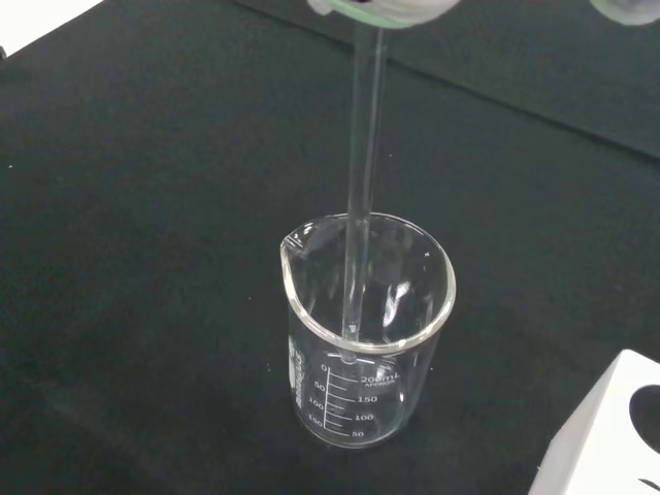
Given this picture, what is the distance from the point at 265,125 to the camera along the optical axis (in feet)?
1.48

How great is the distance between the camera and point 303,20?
54.4 cm

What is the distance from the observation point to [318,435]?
0.986 ft

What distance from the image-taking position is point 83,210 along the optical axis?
0.39 metres

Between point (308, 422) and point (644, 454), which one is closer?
point (644, 454)

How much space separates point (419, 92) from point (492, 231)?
5.75 inches

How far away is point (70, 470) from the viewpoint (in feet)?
0.94

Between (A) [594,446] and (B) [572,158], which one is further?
(B) [572,158]

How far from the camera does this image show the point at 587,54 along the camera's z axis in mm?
532

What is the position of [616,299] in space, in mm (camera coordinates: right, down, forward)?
(163, 30, 366)

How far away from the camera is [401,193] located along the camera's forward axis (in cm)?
41.4

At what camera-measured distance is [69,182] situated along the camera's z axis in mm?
406

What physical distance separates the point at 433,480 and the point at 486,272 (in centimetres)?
13.1

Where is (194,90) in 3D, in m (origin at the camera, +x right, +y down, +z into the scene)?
(-0.104, -0.119, 0.475)

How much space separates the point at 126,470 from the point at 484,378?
18.0 centimetres

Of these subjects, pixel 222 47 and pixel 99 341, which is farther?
pixel 222 47

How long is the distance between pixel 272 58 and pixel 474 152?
182 millimetres
